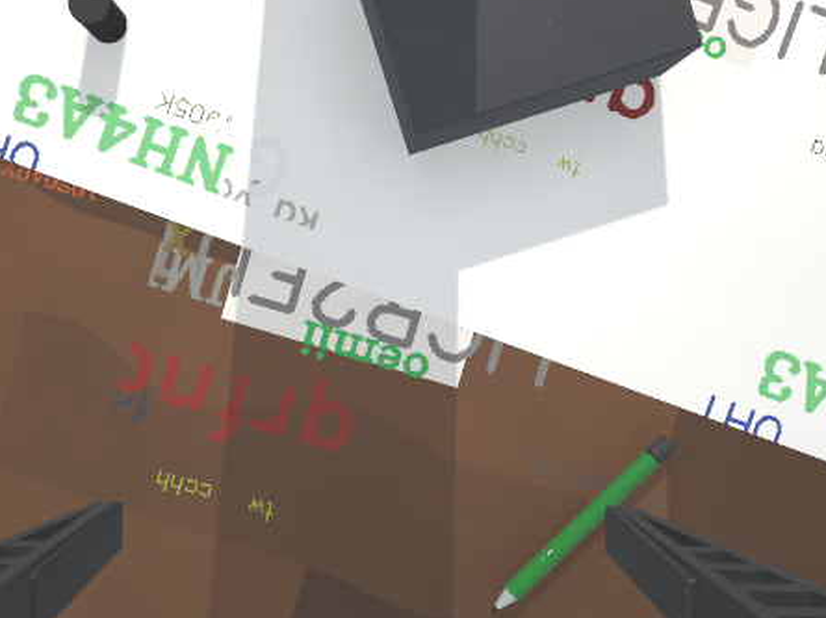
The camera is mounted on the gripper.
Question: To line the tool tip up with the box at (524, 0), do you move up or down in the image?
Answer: up

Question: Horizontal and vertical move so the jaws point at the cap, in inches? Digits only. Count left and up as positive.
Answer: [+4.0, +6.1]

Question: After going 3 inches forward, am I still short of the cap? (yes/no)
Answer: yes

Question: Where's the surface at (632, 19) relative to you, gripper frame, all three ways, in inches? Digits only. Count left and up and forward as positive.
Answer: [-3.8, +5.8, +4.0]

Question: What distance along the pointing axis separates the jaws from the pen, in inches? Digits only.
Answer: 5.1

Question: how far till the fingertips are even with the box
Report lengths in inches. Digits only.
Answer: 4.0

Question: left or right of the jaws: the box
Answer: right

